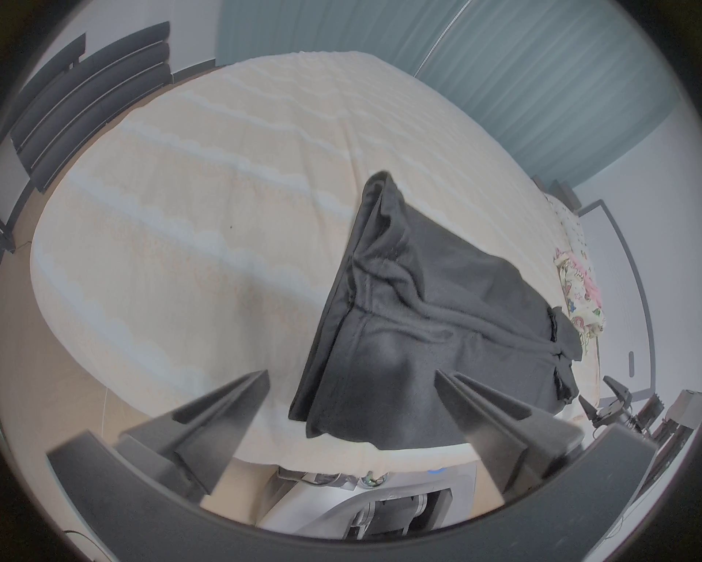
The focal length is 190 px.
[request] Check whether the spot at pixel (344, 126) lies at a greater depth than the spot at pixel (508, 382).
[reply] Yes
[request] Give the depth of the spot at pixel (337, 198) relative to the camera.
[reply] 151 millimeters
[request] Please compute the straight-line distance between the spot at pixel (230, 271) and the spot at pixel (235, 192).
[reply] 63 millimeters
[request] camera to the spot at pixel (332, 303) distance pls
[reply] 116 millimeters
